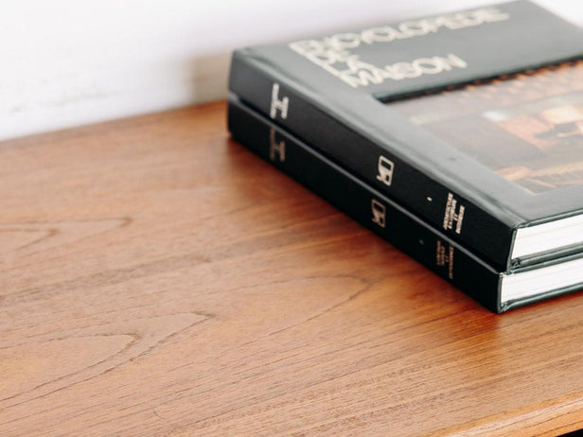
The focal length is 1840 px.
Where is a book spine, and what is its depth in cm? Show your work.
Pixel: (374, 162)
Edge pixels: (232, 68), (510, 253)
Apparent size = √((510 - 232)² + (253 - 68)²) = 334 px
Physical size ≈ 22.9 cm
Distance = focal length × physical size / apparent size = 1840 × 22.9 / 334 = 126.2 cm
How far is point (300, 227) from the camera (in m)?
1.299
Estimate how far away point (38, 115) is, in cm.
144.4
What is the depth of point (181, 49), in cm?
148.8
